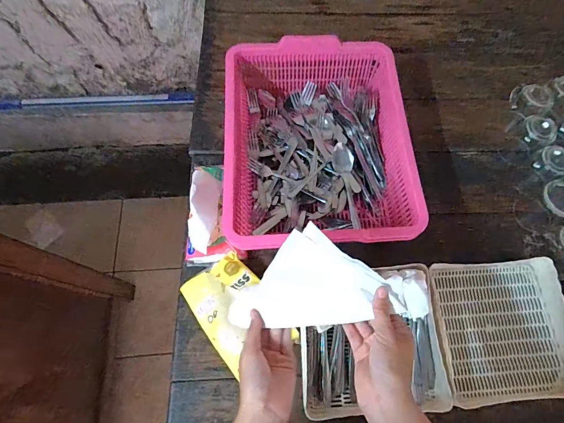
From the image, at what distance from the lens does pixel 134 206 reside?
146.0cm

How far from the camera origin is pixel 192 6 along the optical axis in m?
1.04

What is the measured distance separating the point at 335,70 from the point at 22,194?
155.0 centimetres

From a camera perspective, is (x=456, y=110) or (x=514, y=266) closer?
(x=514, y=266)

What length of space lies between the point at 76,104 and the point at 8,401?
1.05m

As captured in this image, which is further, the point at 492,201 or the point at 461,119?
the point at 461,119

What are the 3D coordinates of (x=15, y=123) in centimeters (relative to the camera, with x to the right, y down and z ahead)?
(-103.3, -34.4, 142.8)

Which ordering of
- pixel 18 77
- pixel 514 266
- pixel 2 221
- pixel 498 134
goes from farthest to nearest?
pixel 2 221, pixel 18 77, pixel 498 134, pixel 514 266

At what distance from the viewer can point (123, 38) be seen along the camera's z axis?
1150 millimetres

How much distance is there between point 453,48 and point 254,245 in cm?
68.1

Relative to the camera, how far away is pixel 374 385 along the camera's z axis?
31.4cm

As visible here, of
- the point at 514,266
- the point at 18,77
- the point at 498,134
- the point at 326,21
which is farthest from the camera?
the point at 18,77

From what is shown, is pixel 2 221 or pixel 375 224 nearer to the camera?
pixel 375 224

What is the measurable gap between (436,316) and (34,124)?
1604 mm

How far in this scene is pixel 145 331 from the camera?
4.025 ft

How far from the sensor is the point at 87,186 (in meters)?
1.61

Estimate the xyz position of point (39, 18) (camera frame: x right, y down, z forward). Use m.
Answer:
(-0.708, -0.568, 1.073)

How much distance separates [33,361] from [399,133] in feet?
2.85

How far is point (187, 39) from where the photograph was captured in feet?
3.76

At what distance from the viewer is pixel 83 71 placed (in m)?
1.26

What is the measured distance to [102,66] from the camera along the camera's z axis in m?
1.25

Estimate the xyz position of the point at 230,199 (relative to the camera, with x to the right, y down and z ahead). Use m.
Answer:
(-0.076, -0.018, 0.533)

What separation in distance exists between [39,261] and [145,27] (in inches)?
29.55
